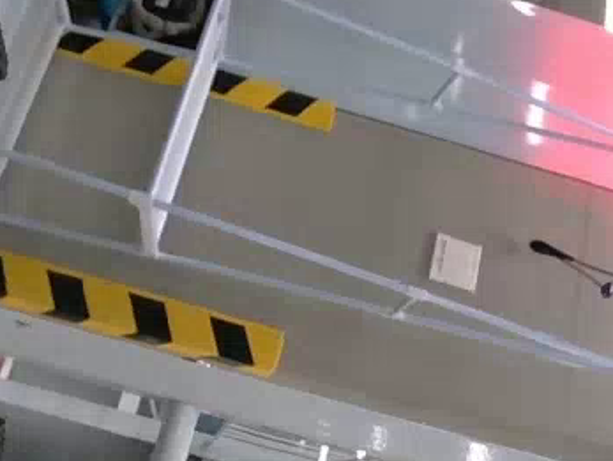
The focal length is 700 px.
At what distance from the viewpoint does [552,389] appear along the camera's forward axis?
1.621 m

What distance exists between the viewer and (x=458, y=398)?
5.161 ft

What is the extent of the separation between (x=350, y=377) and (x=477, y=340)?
1.046 ft

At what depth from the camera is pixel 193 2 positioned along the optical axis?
1.887 m

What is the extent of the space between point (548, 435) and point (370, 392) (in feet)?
1.387

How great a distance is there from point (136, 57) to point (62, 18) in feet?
0.667

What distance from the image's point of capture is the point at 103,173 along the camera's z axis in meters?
1.637

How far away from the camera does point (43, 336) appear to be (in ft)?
0.773

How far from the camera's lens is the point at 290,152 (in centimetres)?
173.6

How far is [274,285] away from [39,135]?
0.675 meters

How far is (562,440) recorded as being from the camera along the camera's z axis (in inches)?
62.29

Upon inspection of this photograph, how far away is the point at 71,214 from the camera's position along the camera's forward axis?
1.573 m

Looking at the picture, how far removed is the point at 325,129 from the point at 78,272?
2.310 feet

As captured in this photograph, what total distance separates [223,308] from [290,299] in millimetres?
154

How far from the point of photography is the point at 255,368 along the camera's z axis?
1535 millimetres

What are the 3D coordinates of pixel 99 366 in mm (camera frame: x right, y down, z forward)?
(-71, 47, 236)

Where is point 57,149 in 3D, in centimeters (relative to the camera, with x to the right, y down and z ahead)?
(-59.7, -19.5, 164.4)

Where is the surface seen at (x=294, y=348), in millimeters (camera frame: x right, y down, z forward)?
(-28, 266, 1553)
